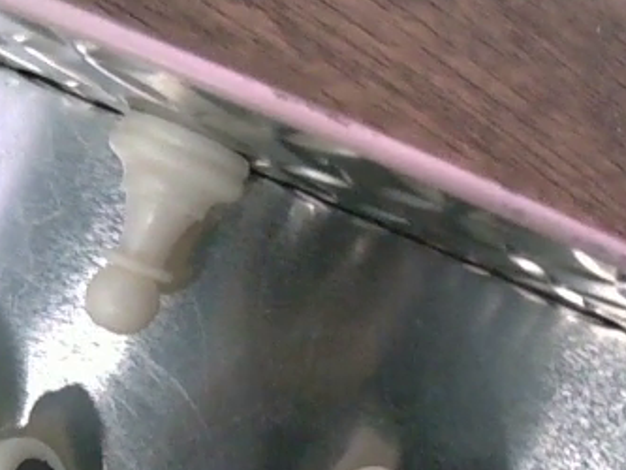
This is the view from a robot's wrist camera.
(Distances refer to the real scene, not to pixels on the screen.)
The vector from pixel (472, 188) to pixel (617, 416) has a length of 6 cm.
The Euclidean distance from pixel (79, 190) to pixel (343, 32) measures 4 cm.
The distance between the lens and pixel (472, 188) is 5 cm.
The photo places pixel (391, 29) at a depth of 10 cm.
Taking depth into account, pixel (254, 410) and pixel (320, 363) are 1 cm apart.
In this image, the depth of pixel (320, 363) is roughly 10 cm.
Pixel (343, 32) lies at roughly 10 cm from the camera.
